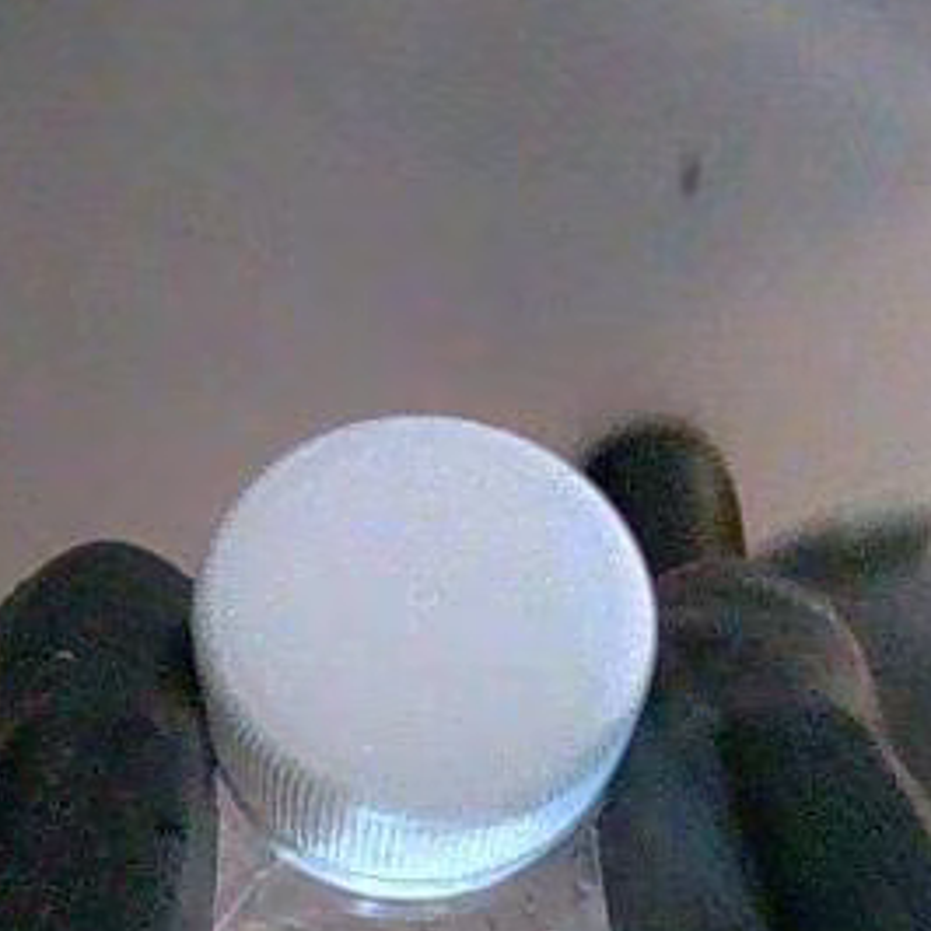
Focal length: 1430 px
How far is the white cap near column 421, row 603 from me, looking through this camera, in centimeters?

Somewhere near 8.6 cm.

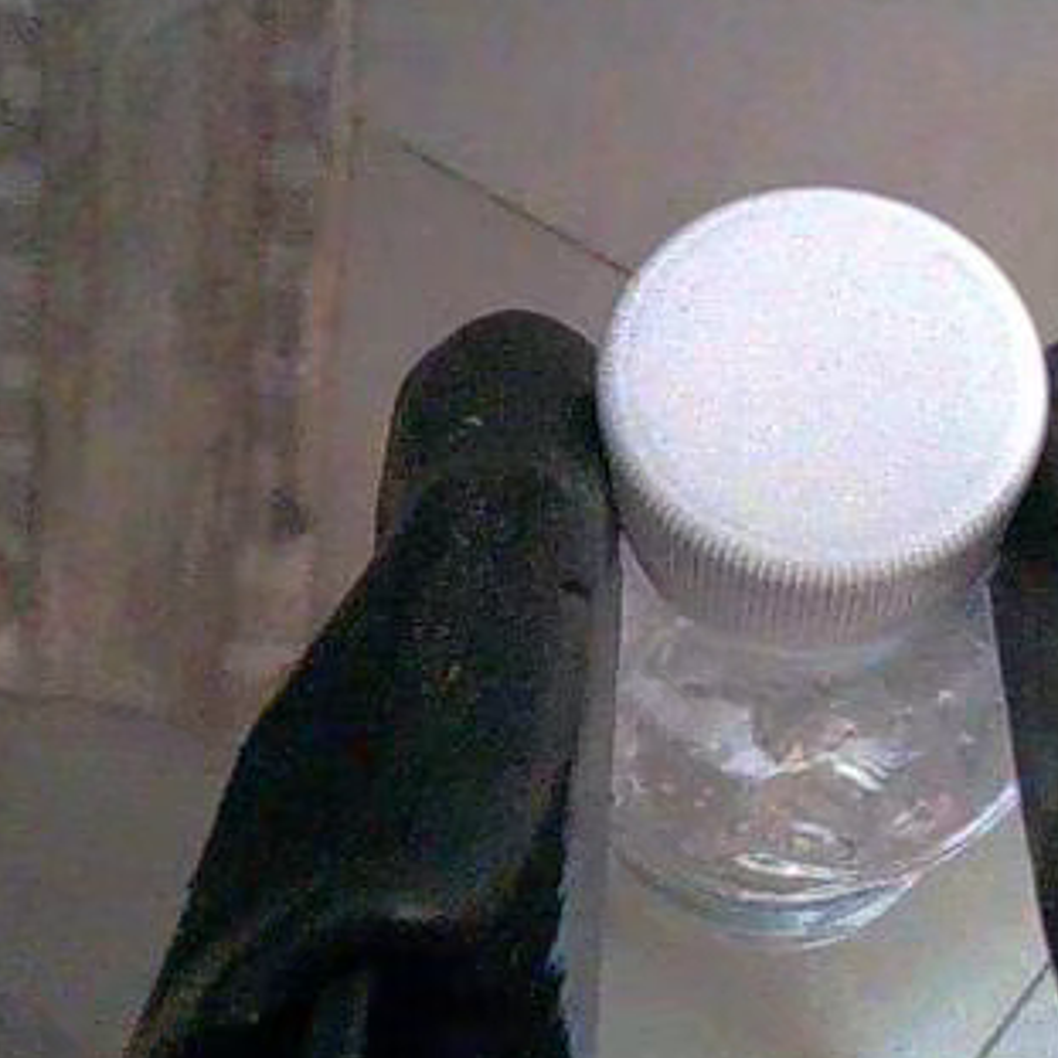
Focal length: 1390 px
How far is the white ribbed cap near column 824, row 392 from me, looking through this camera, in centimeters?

Somewhere near 8.5 cm.

